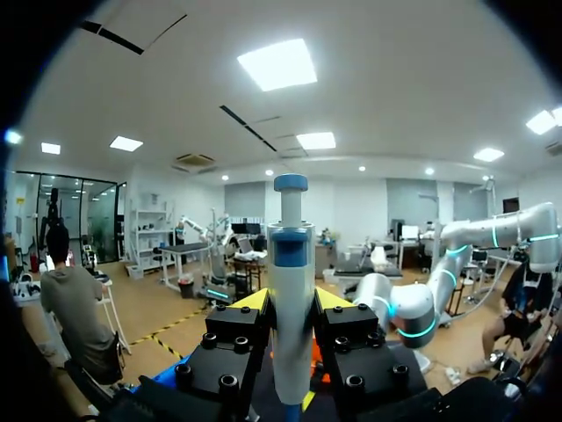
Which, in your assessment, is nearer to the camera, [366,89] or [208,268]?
[366,89]

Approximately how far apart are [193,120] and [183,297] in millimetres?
2666

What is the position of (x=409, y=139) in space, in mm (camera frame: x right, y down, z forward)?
(2029, -1366, 2474)

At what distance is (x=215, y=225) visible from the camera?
3076 millimetres

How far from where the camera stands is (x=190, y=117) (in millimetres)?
1989

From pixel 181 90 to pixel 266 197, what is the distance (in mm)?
4434

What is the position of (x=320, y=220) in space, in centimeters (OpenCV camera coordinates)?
(85.0, 0.9, 521.9)

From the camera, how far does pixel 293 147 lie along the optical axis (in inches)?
131.28

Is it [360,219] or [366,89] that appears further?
[360,219]

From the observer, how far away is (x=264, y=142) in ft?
10.21

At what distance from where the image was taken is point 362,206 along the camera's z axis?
4948 millimetres

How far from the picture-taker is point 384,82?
132.4 centimetres

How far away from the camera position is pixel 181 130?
2289 millimetres

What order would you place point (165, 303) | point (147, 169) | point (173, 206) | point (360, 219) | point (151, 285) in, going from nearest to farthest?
point (165, 303) < point (151, 285) < point (147, 169) < point (173, 206) < point (360, 219)

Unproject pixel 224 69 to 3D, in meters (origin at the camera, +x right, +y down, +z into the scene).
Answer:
(-0.607, -1.399, 1.227)

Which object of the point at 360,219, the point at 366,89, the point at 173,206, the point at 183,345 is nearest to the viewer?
the point at 183,345

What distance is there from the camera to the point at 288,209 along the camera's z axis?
0.09m

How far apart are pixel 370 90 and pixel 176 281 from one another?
433.5 cm

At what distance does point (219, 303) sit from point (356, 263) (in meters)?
1.99

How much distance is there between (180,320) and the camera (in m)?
1.79

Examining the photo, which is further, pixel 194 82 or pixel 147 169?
pixel 147 169

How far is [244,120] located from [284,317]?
2677 millimetres

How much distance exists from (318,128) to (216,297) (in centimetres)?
293.7
